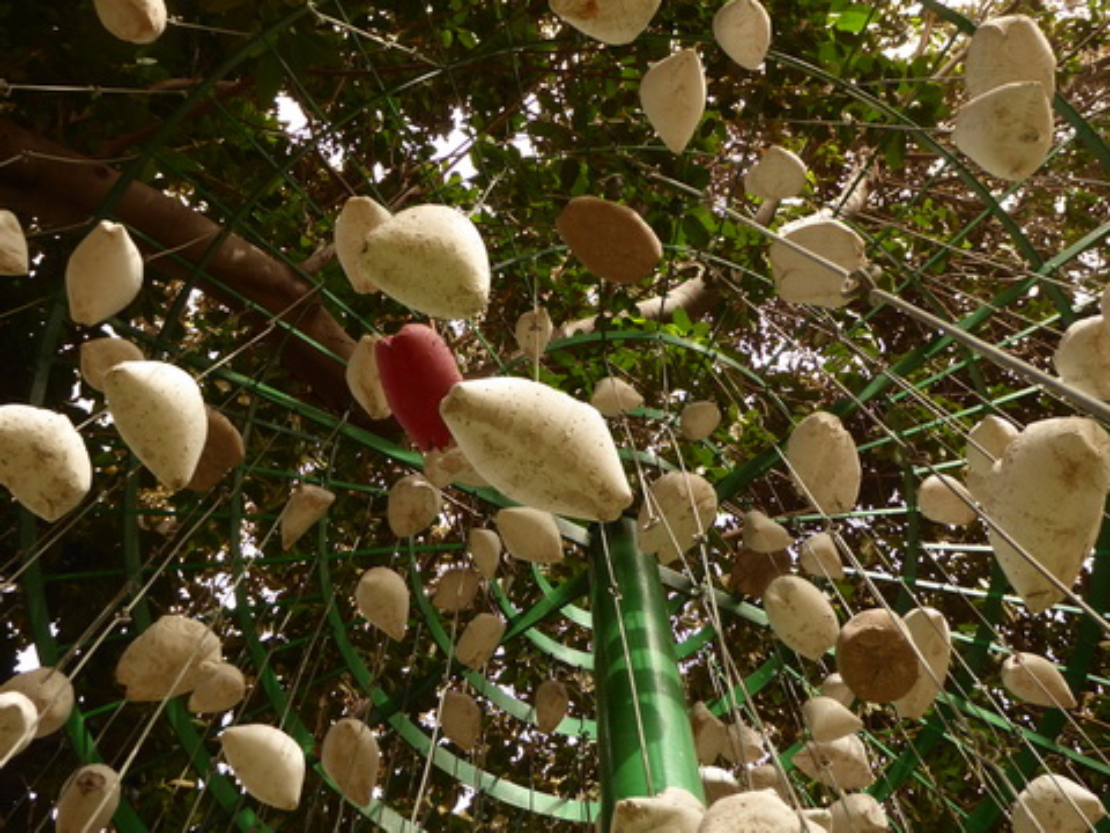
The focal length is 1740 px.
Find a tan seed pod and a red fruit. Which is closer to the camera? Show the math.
Tan seed pod: pixel (158, 417), depth ≈ 120.1 cm
Red fruit: pixel (417, 382), depth ≈ 139.7 cm
Comparison: 120.1 < 139.7
Closer: tan seed pod
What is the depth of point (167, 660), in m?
1.463
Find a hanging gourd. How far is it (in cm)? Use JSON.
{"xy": [539, 447], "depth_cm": 106.1}
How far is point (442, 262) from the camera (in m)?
1.145
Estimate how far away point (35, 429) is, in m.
1.217
